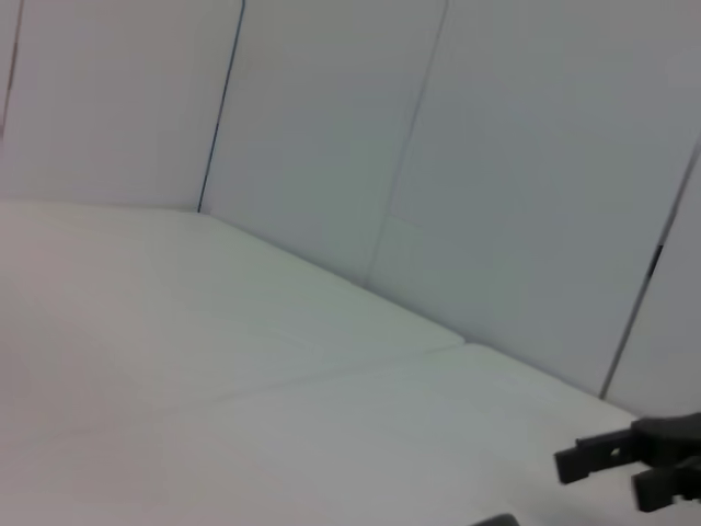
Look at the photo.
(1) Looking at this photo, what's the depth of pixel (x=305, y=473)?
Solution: Depth: 18.2 inches.
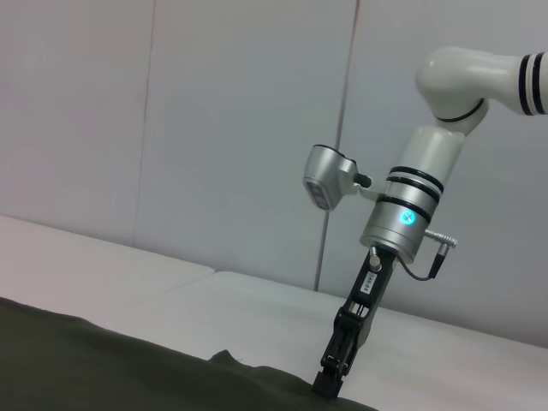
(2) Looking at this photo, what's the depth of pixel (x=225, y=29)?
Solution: Depth: 35.1 inches.
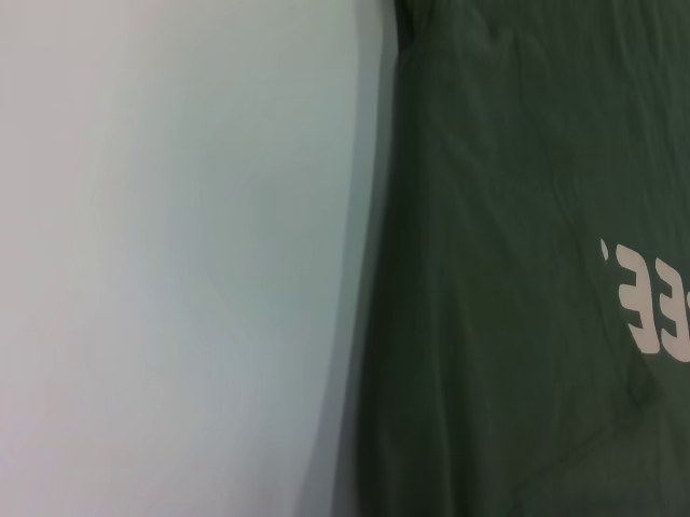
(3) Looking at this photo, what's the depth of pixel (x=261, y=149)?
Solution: Depth: 7.8 inches.
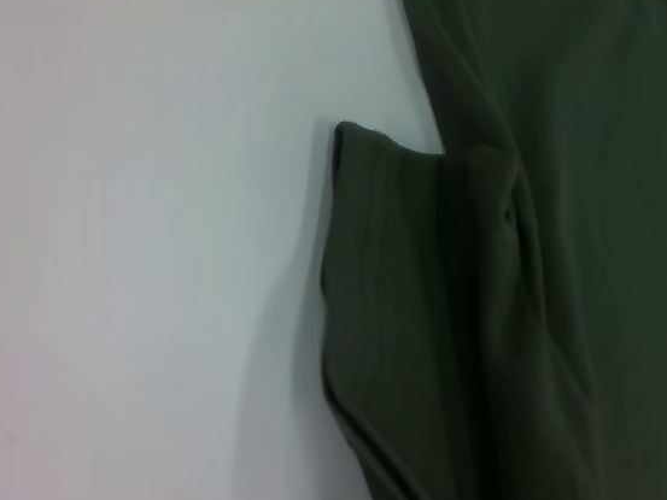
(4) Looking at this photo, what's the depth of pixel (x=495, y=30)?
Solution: Depth: 12.1 inches.
